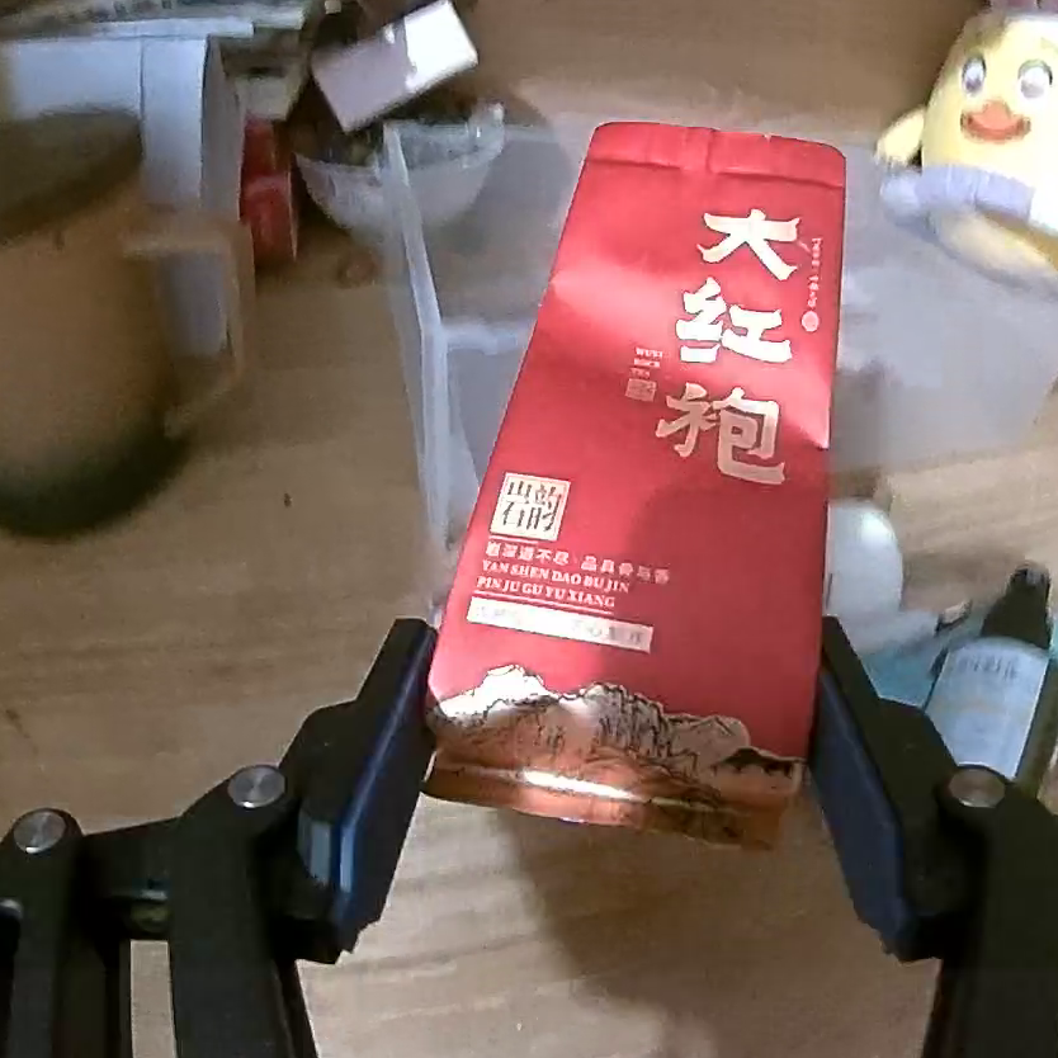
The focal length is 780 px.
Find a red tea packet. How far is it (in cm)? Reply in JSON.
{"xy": [622, 670], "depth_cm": 10.4}
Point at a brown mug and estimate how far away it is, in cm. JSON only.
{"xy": [23, 246], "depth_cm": 14.9}
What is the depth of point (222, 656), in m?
0.191
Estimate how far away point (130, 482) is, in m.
0.215
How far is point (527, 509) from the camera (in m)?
0.116
